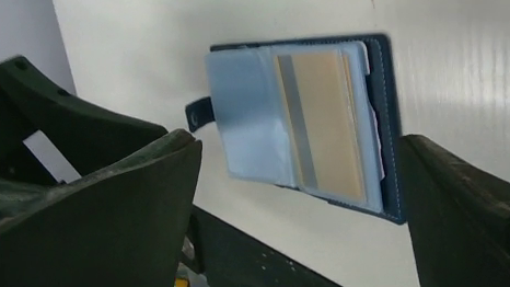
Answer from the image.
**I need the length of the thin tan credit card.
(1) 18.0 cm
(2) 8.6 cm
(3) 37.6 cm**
(2) 8.6 cm

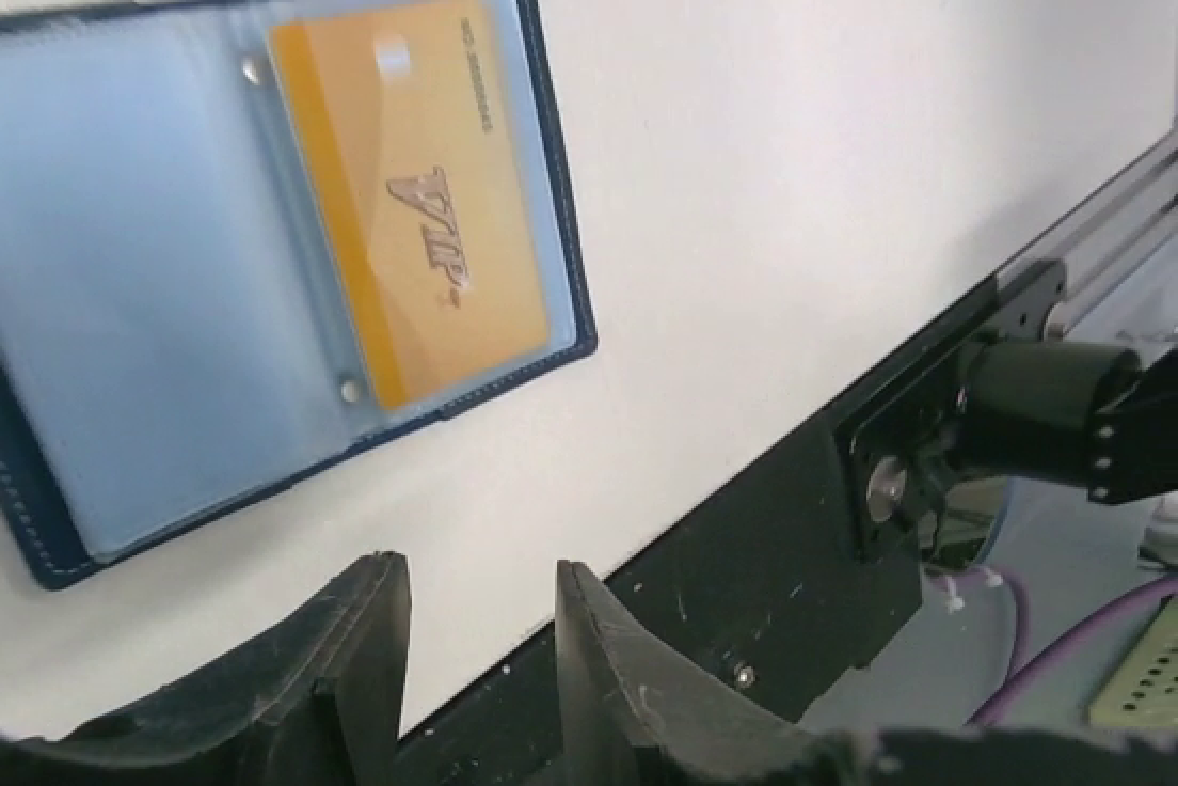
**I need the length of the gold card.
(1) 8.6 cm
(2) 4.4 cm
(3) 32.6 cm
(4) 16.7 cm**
(1) 8.6 cm

